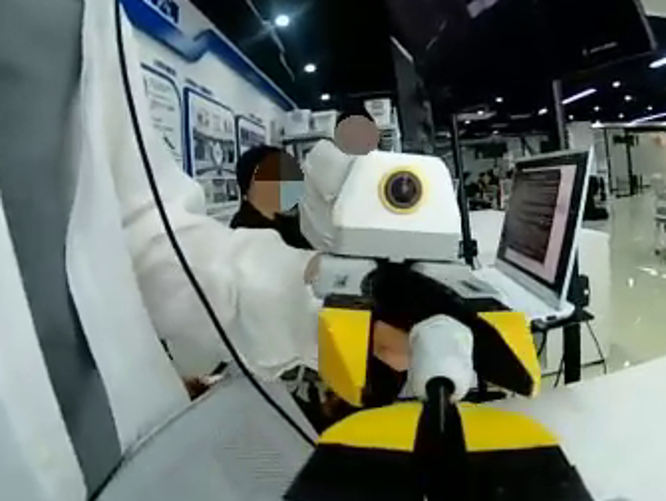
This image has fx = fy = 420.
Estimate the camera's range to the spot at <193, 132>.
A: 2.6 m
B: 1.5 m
A
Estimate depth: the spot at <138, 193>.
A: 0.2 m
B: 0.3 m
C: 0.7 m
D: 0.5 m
B
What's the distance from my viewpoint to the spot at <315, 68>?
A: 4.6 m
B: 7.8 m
A
